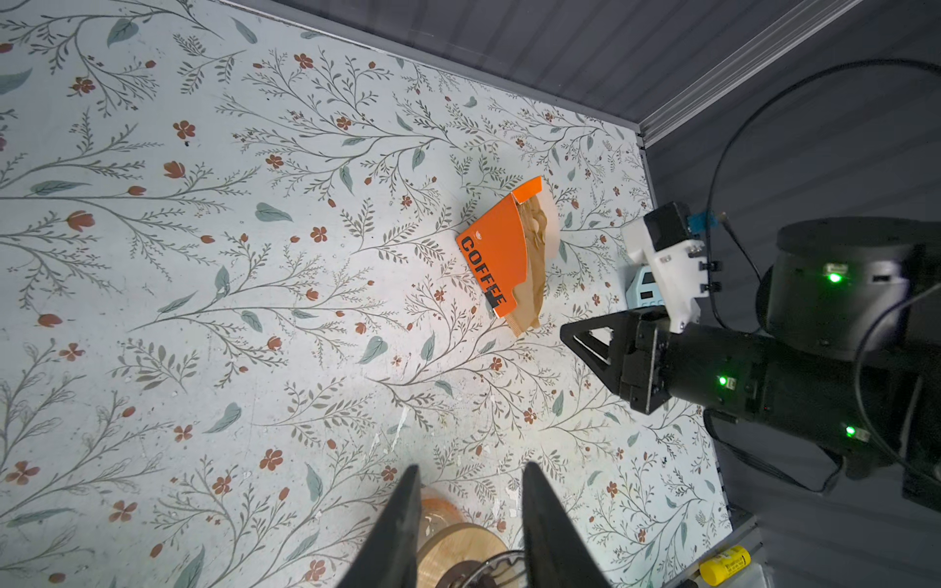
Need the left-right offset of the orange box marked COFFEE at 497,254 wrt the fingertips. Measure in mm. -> 34 to the right
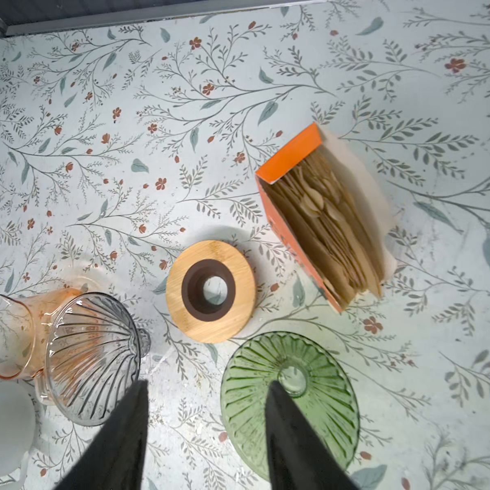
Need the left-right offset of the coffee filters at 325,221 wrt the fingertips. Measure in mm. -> 85 to the right
